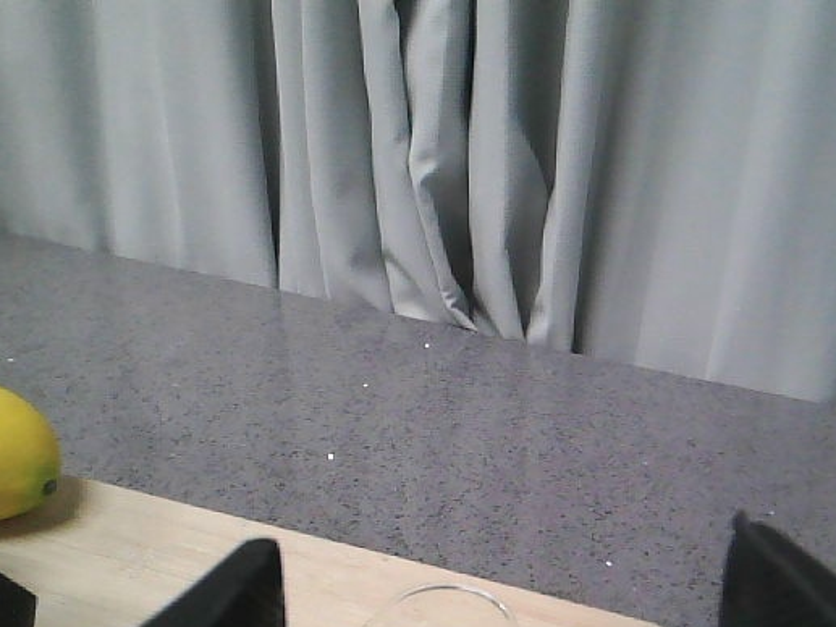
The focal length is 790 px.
forward end effector travel left to the lemon (cm) = 23.9
required lateral move for the lemon = left
